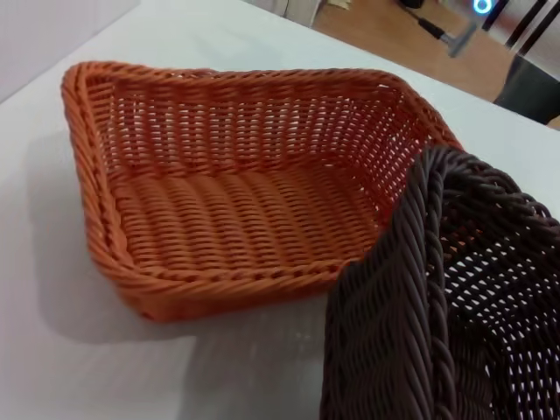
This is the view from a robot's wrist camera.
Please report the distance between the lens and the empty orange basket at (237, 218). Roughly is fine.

About 0.50 m.

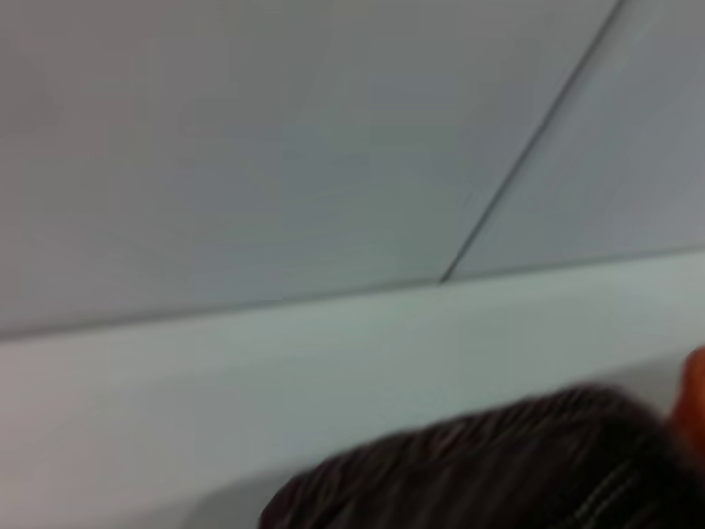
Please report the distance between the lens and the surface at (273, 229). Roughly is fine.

About 0.42 m.

